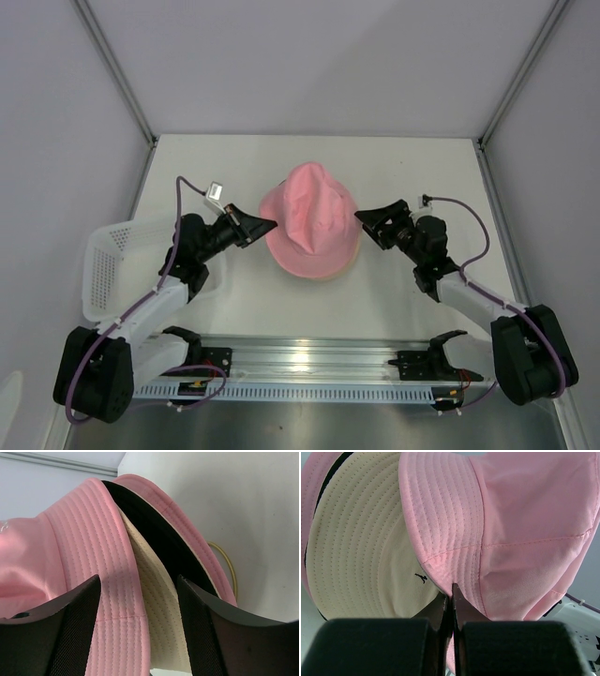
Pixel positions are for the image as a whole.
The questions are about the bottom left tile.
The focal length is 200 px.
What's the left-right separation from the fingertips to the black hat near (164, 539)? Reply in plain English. In the left-right direction, the black hat near (164, 539) is displaced from the claw by 1.9 cm right.
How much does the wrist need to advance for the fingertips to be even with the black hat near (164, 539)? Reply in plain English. To be level with the black hat near (164, 539), the gripper must still advance 2.7 cm.
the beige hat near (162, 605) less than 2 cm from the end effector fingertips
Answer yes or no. no
